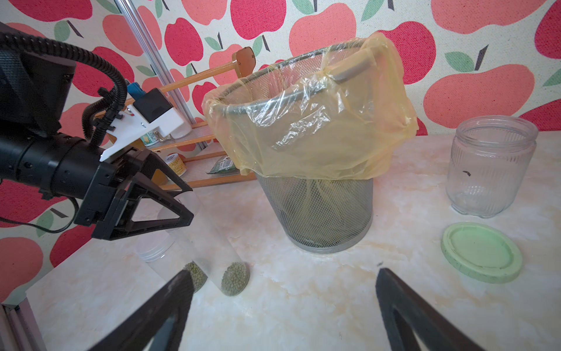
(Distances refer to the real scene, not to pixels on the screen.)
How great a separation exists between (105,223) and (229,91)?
232 mm

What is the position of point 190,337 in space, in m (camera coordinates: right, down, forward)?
(-0.143, 0.243, 0.305)

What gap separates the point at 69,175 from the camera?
0.608ft

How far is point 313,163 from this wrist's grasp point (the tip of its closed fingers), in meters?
0.135

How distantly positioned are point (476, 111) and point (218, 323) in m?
0.700

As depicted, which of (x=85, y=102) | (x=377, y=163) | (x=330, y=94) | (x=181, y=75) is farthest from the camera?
(x=181, y=75)

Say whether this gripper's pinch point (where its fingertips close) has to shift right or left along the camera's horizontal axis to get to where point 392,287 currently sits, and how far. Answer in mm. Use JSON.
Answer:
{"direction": "right", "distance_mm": 46}

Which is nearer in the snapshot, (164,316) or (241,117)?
(164,316)

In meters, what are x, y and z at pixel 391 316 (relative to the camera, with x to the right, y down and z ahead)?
(0.047, 0.058, 0.083)

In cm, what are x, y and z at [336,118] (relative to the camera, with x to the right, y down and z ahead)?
(5.0, -4.4, 18.0)

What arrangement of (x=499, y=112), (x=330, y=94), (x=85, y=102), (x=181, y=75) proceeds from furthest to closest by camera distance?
1. (x=181, y=75)
2. (x=85, y=102)
3. (x=499, y=112)
4. (x=330, y=94)

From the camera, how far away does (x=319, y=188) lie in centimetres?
26.6

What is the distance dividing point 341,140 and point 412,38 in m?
0.446

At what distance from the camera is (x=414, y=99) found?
52.0 cm

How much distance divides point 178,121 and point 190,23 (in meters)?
0.661

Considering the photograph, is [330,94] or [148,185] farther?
[148,185]

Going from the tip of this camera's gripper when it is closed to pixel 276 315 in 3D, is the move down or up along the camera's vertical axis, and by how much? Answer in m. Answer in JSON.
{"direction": "down", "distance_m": 0.151}

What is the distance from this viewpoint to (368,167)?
0.248m

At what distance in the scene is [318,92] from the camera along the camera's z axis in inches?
6.70

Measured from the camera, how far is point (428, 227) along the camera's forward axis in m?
0.325

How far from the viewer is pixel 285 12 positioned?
0.546 meters

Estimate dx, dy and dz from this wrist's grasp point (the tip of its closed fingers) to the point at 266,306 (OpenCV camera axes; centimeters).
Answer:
(-2.5, 14.9, 20.9)

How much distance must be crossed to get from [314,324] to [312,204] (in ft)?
0.495

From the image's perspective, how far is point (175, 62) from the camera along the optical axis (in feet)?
2.638

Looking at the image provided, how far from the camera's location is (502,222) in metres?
0.299

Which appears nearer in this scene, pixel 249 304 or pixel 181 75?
pixel 249 304

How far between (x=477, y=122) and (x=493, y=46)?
10.08 inches
